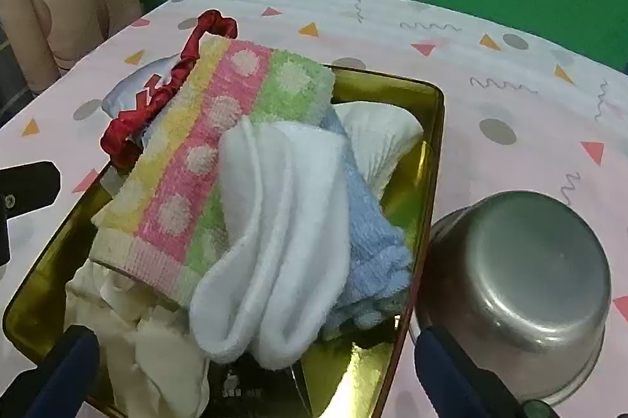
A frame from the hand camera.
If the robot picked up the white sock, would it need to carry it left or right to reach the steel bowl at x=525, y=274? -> right
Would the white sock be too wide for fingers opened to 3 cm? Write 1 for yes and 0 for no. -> 1
